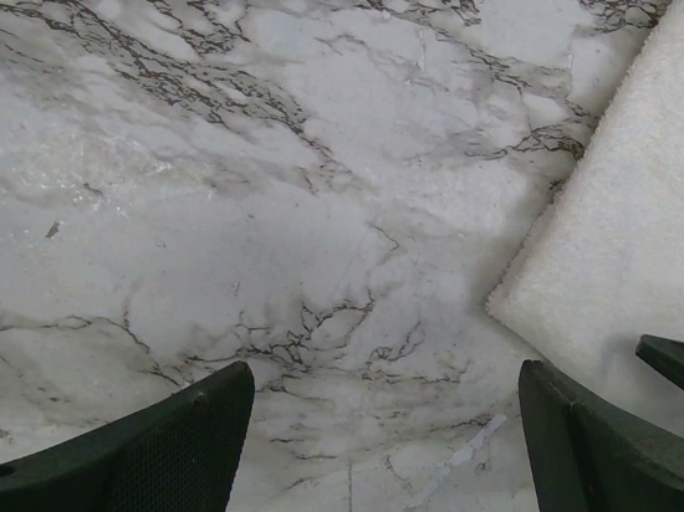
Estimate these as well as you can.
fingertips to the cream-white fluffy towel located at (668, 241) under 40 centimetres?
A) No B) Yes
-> B)
